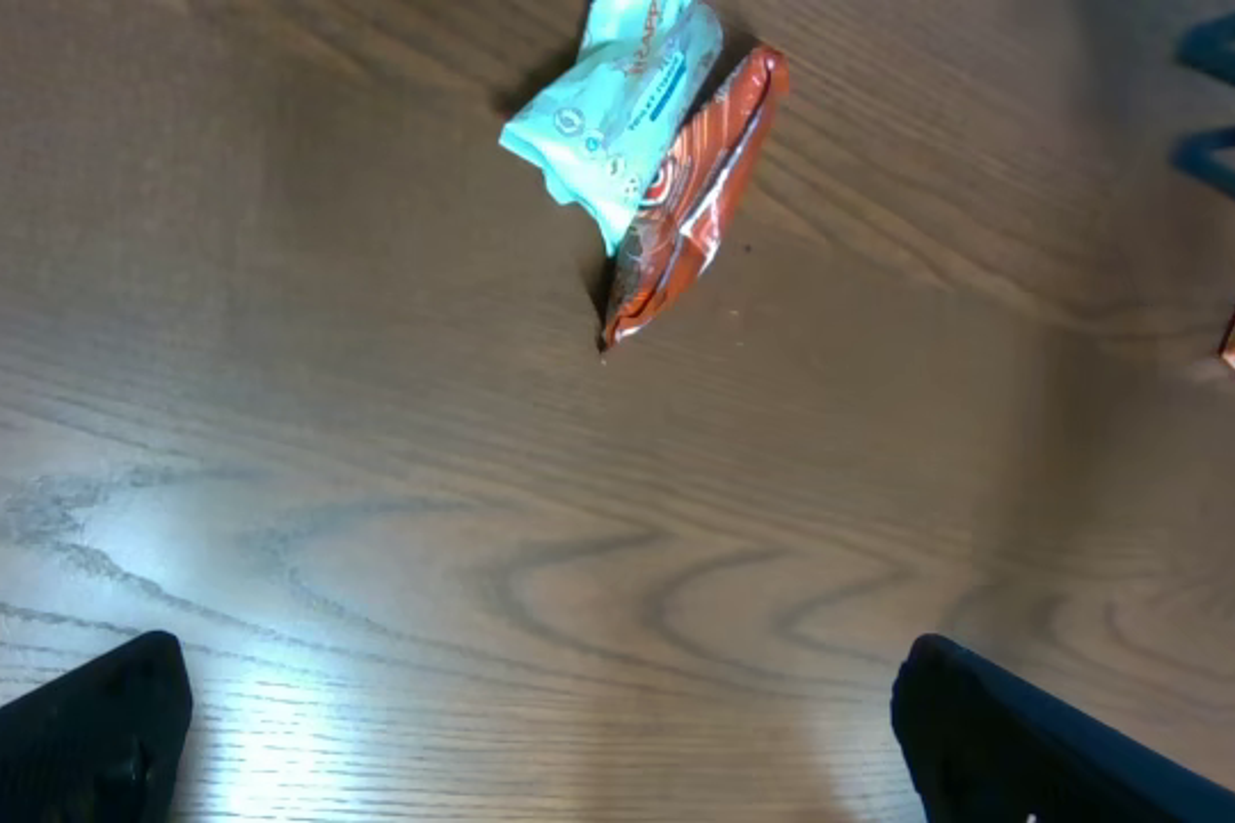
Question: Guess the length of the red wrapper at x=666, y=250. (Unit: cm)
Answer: around 15 cm

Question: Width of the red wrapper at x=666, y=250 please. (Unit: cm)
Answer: around 4 cm

